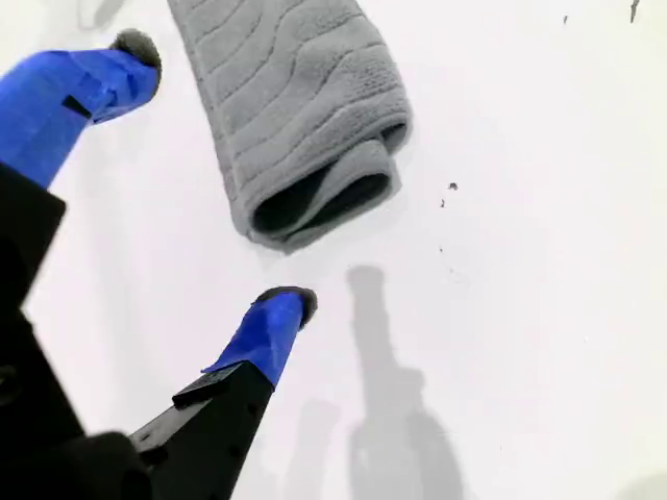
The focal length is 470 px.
- the depth at point (461, 116)? A rough figure will do. Answer in a sentence.
- The camera is separated from point (461, 116) by 207mm.
- how far away is point (599, 295) from the camera in this shot
A rough figure will do. Answer in a sentence.
- In this image, the depth of point (599, 295) is roughly 166mm.
- What's the distance to point (462, 54) from the camera position? A rough figure will do. Answer in a sentence.
- Seen from the camera, point (462, 54) lies at a depth of 209mm.
- Estimate the camera's range to point (616, 464). A rough figure will do. Answer in a sentence.
- From the lens, point (616, 464) is about 158mm away.
- More than 400mm between the camera and point (131, 423)? Yes or no?
- No
- i need the depth for point (425, 278)
A rough figure will do. Answer in a sentence.
- Point (425, 278) is at a depth of 205mm.
